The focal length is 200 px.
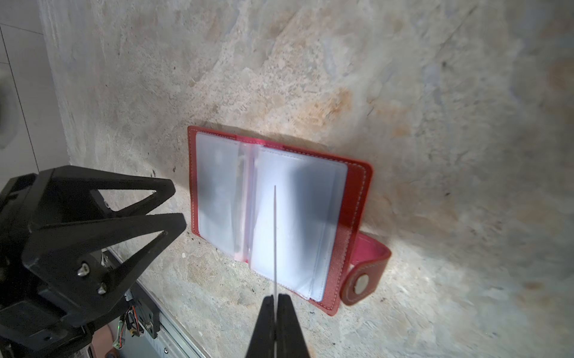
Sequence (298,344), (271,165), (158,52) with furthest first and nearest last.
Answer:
(158,52), (271,165), (298,344)

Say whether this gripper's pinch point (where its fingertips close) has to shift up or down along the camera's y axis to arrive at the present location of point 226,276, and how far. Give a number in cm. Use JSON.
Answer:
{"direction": "down", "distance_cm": 3.2}

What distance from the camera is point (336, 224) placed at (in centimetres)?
12.2

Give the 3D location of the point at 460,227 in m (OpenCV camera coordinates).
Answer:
(0.088, 0.015, 0.096)

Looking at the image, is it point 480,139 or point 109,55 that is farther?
point 109,55

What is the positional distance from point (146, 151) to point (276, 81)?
20.1 centimetres

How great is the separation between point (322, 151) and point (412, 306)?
0.329 feet

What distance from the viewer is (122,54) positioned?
23.2cm

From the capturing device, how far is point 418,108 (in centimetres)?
9.5

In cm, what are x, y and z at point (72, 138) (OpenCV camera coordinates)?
(-41.5, -10.5, 40.9)

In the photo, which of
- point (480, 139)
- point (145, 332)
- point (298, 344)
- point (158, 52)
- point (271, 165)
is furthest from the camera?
point (145, 332)

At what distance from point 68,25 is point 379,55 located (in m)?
0.440

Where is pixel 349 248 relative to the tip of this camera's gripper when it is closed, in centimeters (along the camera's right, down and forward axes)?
(4.5, -1.9, 2.8)

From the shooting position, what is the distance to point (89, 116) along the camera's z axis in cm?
33.0

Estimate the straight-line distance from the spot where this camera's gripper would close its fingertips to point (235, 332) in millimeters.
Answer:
172

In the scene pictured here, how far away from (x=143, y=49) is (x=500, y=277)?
1.043 ft

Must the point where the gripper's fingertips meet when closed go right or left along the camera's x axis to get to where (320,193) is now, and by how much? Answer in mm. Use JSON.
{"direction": "right", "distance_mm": 27}

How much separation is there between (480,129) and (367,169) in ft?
0.153

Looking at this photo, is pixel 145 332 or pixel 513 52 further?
pixel 145 332

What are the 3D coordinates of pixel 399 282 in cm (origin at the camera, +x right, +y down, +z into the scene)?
(7.2, 4.9, 11.8)

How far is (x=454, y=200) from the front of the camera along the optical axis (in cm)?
9.6

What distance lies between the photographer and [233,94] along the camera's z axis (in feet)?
0.509

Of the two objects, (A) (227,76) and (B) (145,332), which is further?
(B) (145,332)

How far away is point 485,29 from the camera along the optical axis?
7.9 centimetres

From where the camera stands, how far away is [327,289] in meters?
0.136

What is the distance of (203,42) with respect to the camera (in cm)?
16.0

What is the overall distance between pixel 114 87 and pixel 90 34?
7.5cm
